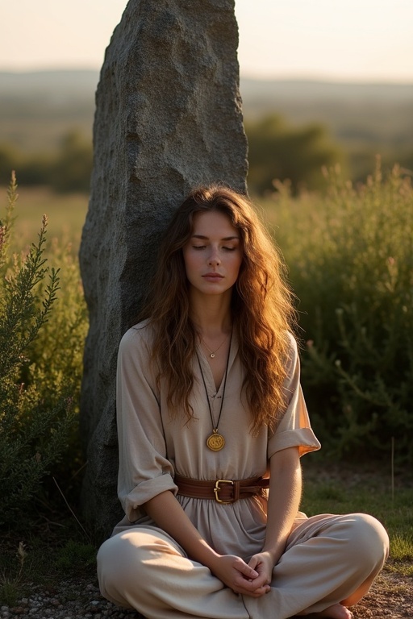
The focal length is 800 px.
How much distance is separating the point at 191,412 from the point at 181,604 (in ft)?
2.31

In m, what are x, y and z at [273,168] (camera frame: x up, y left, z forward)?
(5.61, -2.67, 31.72)

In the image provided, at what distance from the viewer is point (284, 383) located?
10.6 feet

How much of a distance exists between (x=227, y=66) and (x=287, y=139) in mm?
29066

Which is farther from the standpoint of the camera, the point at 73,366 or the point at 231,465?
the point at 73,366

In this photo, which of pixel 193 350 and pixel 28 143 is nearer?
pixel 193 350

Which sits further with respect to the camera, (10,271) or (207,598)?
(10,271)

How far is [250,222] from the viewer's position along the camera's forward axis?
10.5 ft

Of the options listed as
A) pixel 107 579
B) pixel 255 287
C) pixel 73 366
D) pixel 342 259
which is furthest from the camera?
pixel 342 259

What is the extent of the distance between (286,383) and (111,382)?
78cm

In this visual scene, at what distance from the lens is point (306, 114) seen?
248 feet

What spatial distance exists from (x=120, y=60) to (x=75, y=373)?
1715 mm

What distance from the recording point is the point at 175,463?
3066 mm

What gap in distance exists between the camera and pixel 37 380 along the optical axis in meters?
3.94

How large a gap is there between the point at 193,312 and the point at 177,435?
505 mm

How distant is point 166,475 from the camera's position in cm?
293

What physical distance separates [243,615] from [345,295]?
337cm

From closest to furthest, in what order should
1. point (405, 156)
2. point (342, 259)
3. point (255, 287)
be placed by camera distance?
1. point (255, 287)
2. point (342, 259)
3. point (405, 156)

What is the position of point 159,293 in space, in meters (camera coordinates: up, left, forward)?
(0.06, 0.19, 3.15)

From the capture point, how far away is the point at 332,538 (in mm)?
2809

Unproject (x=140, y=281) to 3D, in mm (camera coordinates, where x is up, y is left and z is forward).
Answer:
(119, 281, 3422)

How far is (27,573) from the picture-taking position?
3266 millimetres

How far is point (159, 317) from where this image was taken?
10.2 feet
